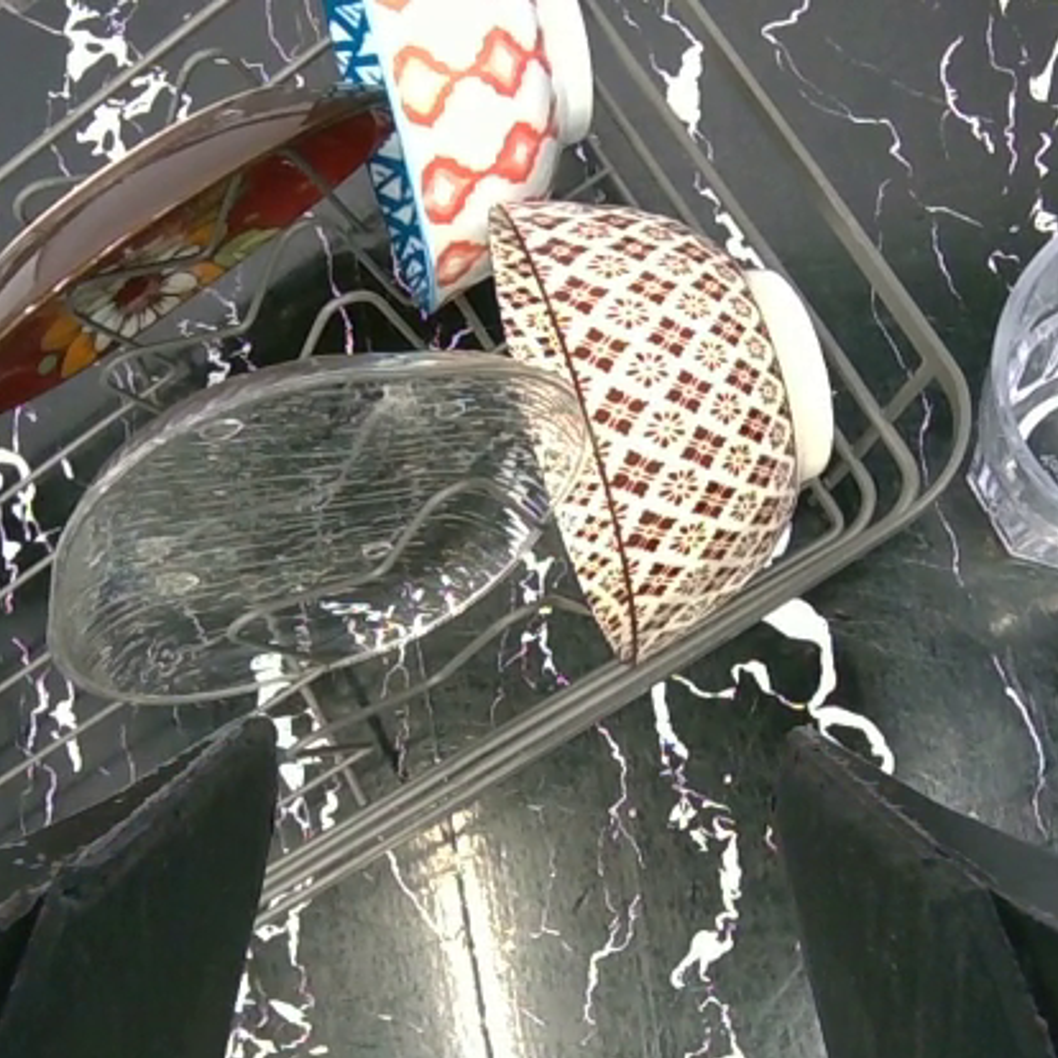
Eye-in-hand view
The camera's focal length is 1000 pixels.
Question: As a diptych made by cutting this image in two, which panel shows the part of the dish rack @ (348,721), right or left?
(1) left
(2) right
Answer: 1

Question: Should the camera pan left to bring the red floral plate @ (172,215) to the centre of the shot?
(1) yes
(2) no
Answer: 1

